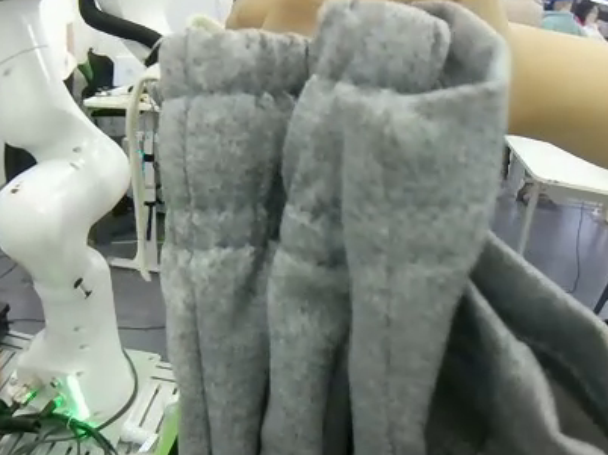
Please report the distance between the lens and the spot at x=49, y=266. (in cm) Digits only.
62.2
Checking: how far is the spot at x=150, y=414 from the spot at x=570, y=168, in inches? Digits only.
65.3
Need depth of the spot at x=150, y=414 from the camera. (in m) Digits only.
0.788
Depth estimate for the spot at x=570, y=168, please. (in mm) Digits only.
1817
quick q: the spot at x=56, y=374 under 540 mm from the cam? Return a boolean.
false
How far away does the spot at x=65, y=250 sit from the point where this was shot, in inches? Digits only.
24.7
